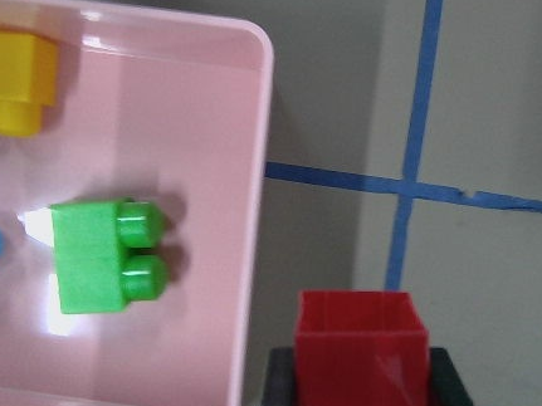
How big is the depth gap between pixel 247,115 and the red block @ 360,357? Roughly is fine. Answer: 22 centimetres
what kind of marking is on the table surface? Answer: there are strips of blue tape that cross each other on the grey surface.
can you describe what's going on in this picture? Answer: a gripper at the bottom is holding a red block over a grey surface with crossing lines of blue tape. on the left is a pink bin with a green block and a yellow block inside, plus a bit of something blue at the edge.
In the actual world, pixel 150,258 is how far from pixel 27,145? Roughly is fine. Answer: 11 centimetres
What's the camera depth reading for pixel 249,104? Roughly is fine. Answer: 36 centimetres
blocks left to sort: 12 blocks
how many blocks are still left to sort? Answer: there are 12 blocks left to sort.
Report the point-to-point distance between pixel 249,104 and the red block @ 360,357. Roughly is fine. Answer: 24 centimetres
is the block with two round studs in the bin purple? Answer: no, it's green
